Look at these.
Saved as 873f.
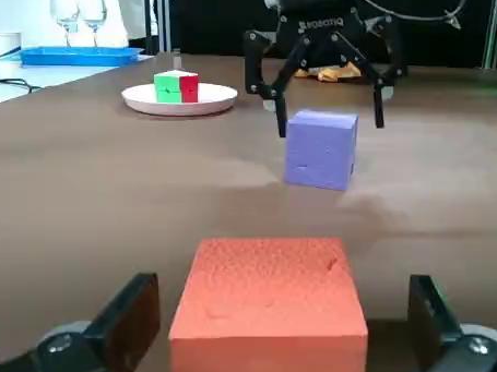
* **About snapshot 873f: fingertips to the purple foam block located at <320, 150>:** 9.4 inches.
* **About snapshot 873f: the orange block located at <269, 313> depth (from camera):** 5.4 inches.
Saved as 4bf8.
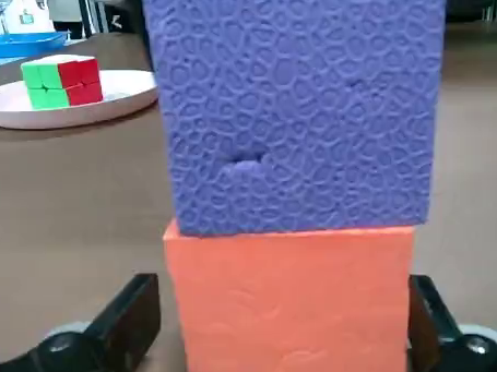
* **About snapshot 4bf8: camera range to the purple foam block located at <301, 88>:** 3.5 inches.
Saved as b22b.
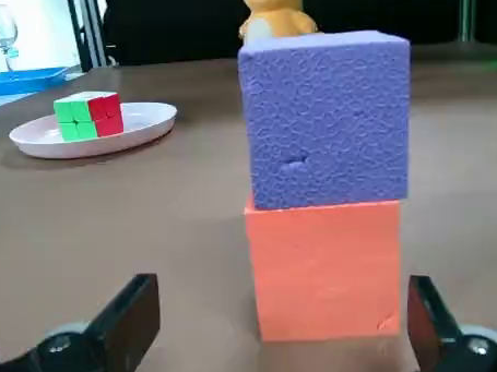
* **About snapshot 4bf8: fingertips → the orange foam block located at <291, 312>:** 1.9 inches.
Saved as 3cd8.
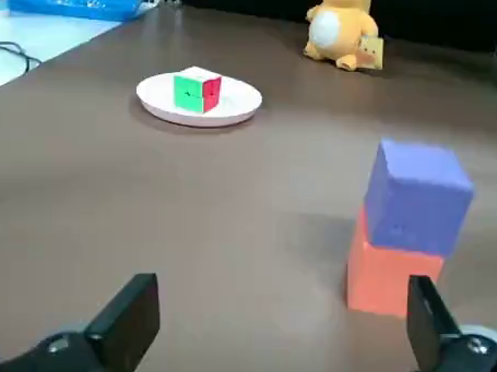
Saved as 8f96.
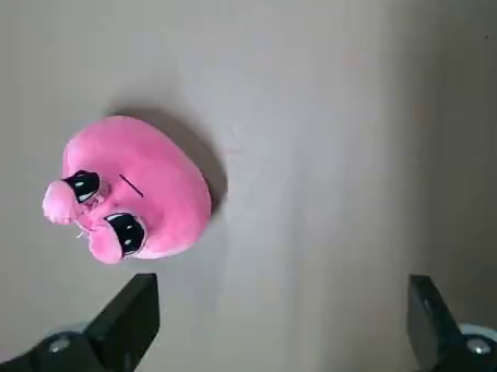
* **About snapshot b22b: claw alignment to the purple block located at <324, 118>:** Right by 0.5 inches / up by 2.4 inches.
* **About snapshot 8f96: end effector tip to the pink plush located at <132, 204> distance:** 14.4 inches.
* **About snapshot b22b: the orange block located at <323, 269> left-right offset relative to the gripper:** Right by 0.6 inches.
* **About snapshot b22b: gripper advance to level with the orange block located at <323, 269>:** 0.6 inches.
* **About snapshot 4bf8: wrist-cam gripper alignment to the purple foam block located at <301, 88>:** Right by 0.3 inches / up by 2.8 inches.
